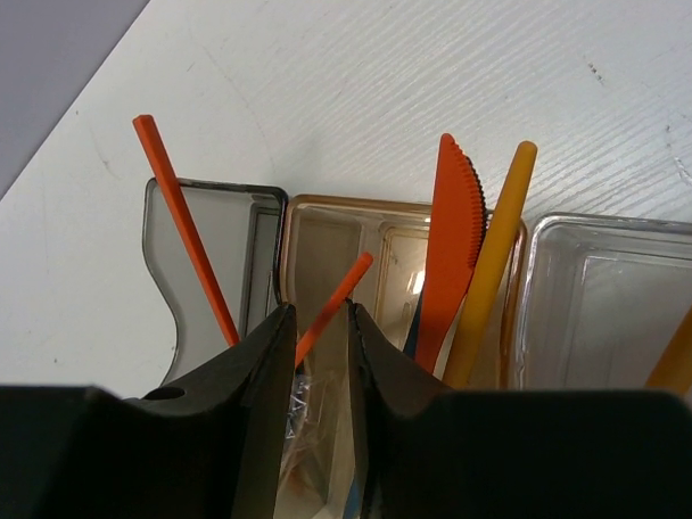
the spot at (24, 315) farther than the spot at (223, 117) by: 13.3 centimeters
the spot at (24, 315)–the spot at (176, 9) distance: 30.0 centimeters
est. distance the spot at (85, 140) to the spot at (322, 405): 28.1 centimeters
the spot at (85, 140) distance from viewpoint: 33.5 centimeters
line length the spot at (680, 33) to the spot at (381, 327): 15.7 centimeters
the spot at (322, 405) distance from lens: 19.6 centimeters
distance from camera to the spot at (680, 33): 15.1 centimeters
